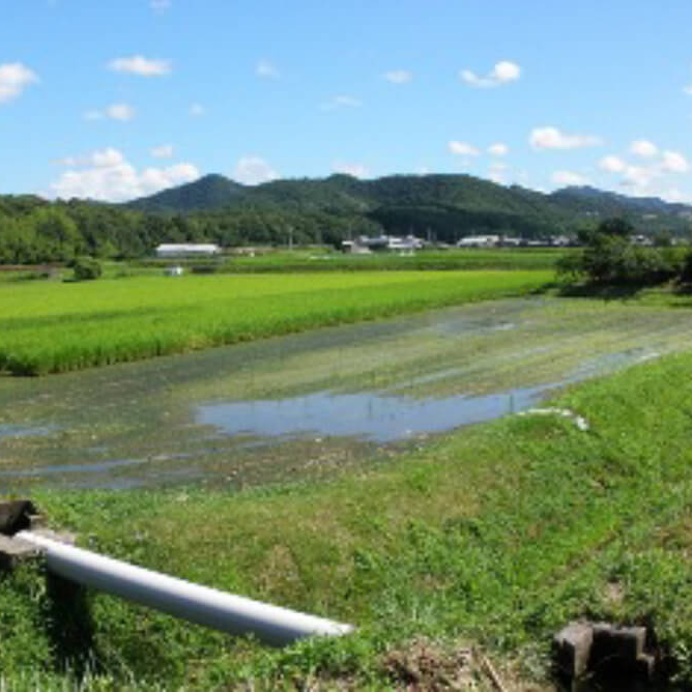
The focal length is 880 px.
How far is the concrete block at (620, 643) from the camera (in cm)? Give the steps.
Opposite edges: (593, 643), (646, 643)
Real span ~ 31.0 cm
Apparent span = 646 - 593 = 53 px
Distance = focal length * real span / apparent span = 880 * 31.0 / 53 = 514.7 cm
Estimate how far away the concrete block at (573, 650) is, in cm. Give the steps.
Opposite edges: (572, 621), (572, 679)
Real span ~ 33.4 cm
Apparent span = 679 - 621 = 58 px
Distance = focal length * real span / apparent span = 880 * 33.4 / 58 = 506.8 cm
